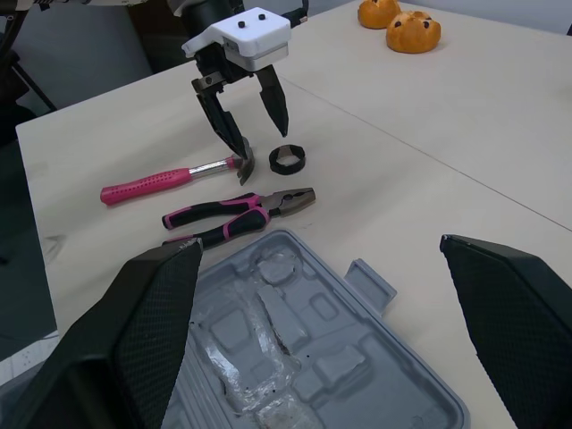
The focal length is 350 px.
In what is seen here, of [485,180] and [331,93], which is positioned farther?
[331,93]

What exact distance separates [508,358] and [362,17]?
29.55 inches

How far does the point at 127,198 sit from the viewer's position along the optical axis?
15.87 inches

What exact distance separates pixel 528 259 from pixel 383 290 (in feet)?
0.59

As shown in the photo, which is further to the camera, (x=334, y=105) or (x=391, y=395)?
(x=334, y=105)

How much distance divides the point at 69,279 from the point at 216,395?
0.20 metres

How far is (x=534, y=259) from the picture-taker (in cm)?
7.2

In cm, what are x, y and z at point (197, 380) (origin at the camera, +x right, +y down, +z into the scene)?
(-6.0, 11.1, 23.4)

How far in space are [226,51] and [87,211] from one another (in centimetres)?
26.0

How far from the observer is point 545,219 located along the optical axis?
1.047 feet

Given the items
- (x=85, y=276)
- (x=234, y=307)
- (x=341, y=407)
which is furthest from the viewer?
(x=85, y=276)

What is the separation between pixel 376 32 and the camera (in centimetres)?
68.3

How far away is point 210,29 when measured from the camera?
0.27 m

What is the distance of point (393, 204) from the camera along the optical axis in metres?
0.36

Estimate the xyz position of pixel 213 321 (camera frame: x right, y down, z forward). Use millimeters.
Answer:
(-57, 82, 272)

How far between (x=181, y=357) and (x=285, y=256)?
227 millimetres

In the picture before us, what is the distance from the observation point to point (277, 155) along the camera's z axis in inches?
16.50

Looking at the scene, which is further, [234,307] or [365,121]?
[365,121]

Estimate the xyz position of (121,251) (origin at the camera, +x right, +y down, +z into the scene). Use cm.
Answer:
(-16.5, 3.6, 35.2)

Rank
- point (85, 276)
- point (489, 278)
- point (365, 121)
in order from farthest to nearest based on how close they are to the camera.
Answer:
point (365, 121) > point (85, 276) > point (489, 278)

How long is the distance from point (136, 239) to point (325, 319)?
0.22 metres

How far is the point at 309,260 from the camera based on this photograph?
29.3cm

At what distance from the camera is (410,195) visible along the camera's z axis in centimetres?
36.5
